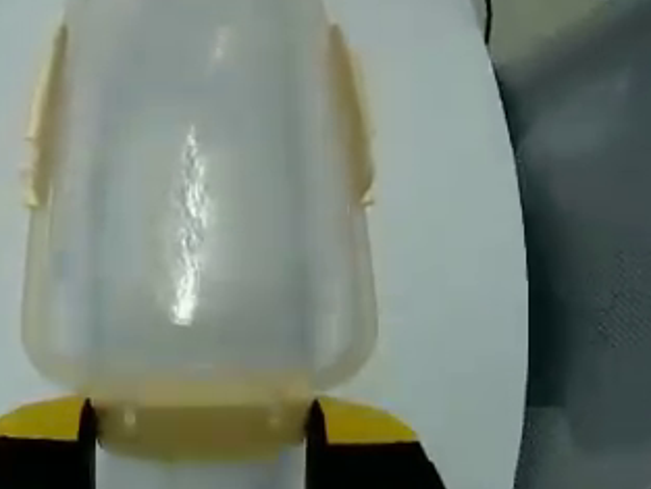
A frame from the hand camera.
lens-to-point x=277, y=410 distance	10.5 centimeters.
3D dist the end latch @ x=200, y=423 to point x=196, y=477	11.4 centimeters.
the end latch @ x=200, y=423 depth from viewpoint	9.9 centimeters.
